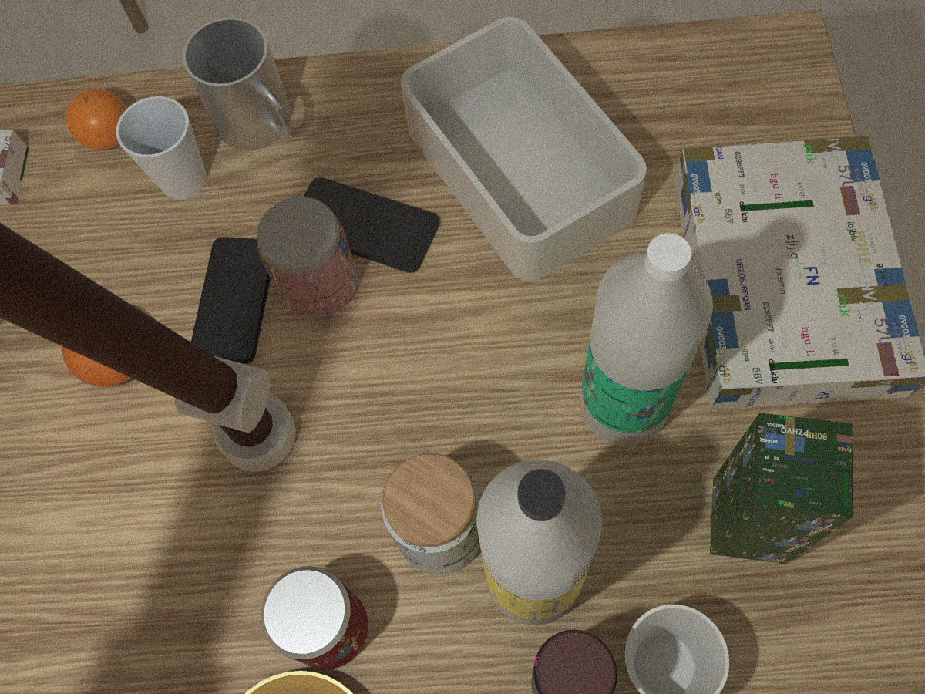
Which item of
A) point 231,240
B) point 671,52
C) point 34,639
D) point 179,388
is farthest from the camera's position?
point 671,52

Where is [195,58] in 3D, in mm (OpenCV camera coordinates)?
(-287, -309, 1031)

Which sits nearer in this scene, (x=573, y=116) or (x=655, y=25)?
(x=573, y=116)

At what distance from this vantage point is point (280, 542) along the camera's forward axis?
91.3cm

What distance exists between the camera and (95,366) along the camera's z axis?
0.928 metres

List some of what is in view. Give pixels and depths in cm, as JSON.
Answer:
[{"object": "bin", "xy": [523, 147], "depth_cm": 106.9}, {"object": "cup", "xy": [157, 135], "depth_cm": 104.5}]

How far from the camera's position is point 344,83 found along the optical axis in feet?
3.675

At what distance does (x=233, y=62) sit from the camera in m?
1.078

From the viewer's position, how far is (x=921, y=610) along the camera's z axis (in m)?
0.858

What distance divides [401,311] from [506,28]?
33.2 cm

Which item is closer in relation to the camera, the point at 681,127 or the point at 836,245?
the point at 836,245

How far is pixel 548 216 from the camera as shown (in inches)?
40.66

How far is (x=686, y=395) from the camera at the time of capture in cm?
94.9

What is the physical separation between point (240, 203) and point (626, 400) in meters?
0.501

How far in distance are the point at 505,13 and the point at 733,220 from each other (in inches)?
45.40

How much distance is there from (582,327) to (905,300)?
30.8cm

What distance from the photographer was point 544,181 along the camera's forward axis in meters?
1.050

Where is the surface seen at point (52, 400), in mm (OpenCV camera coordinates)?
(-421, 55, 983)
